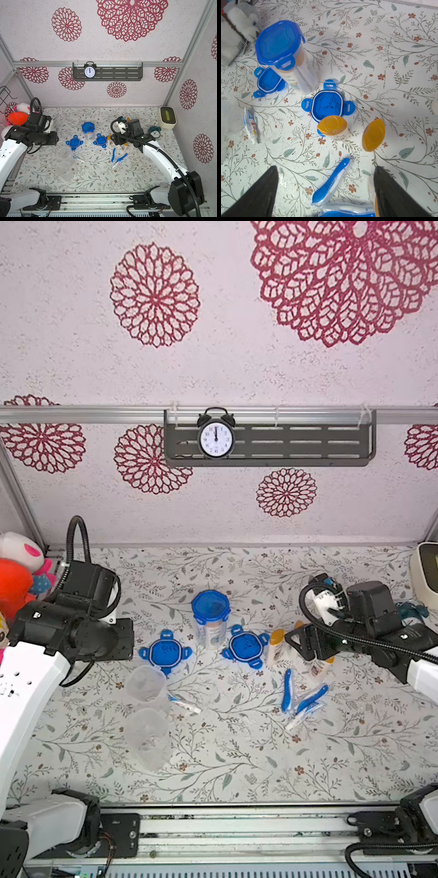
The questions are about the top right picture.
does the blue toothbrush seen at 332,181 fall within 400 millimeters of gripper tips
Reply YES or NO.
YES
